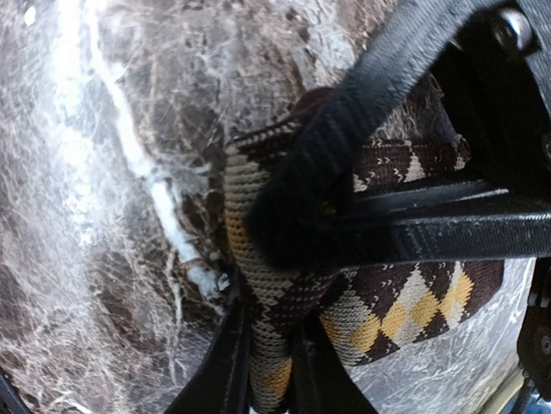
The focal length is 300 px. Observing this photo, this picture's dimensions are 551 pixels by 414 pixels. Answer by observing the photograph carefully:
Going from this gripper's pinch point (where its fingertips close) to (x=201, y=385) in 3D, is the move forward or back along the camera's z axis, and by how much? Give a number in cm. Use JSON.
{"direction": "back", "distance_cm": 3.6}

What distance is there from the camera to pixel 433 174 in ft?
0.294

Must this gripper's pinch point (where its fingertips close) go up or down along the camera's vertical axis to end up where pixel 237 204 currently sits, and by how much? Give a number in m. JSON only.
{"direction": "up", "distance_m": 0.031}

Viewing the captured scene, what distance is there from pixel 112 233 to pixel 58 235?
17 millimetres

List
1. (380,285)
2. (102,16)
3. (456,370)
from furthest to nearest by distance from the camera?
(456,370)
(380,285)
(102,16)

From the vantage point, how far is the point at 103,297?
0.076 meters

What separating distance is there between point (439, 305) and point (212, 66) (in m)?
0.116

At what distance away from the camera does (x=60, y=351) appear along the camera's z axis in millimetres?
74

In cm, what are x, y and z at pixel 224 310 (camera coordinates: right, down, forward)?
(-1.4, 3.2, 8.9)

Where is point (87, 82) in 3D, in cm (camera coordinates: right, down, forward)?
(-4.6, -3.2, 6.1)

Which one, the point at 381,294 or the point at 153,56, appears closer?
the point at 153,56

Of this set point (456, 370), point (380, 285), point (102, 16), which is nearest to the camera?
point (102, 16)

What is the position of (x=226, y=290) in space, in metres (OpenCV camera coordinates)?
(-0.012, 0.025, 0.088)

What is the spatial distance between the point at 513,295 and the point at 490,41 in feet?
0.776

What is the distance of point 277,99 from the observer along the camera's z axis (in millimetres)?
79

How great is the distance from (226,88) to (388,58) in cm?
4.6

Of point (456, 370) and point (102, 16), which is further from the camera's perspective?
point (456, 370)

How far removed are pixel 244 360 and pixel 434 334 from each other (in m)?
0.089

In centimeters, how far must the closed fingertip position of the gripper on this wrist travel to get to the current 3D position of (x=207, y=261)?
2.4

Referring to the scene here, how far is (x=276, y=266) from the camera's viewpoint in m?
0.064

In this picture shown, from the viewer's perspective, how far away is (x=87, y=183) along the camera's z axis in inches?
2.66

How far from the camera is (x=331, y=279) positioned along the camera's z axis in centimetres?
6.7

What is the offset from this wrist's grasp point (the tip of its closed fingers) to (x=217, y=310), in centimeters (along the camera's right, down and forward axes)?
(-1.7, 0.3, 0.8)

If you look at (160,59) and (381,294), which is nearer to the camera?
(160,59)

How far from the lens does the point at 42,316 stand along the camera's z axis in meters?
0.070

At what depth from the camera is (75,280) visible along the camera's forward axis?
7.2 centimetres

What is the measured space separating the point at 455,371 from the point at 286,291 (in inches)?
7.88
